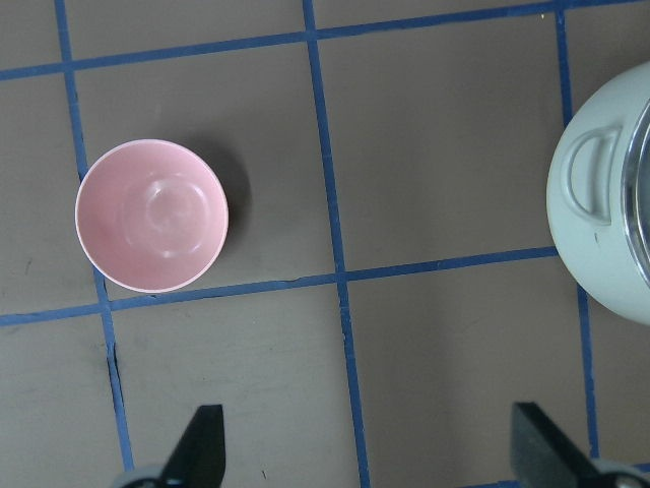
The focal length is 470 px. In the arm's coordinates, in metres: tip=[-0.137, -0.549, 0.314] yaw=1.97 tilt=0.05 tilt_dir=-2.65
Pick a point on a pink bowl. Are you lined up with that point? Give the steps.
Pink bowl: at (152, 205)
Going straight down, the gripper lands at: (342, 286)
Offset right in the picture ≈ -0.185 m
Offset up in the picture ≈ 0.081 m
Picture right, in the arm's axes = (cos(yaw), sin(yaw)) = (cos(1.97), sin(1.97)) = (-0.389, 0.921)
Picture up, in the arm's axes = (-sin(yaw), cos(yaw)) = (-0.921, -0.389)
Move = offset right * picture right + offset up * picture up = -0.185 * (-0.389, 0.921) + 0.081 * (-0.921, -0.389) = (-0.003, -0.202) m
New position = tip + move = (-0.137, -0.549) + (-0.003, -0.202) = (-0.140, -0.751) m
Length of the move = sqrt((-0.003)^2 + (-0.202)^2) = 0.202 m
Lined up (within 0.02 m)? 0.202 >= 0.02, so no
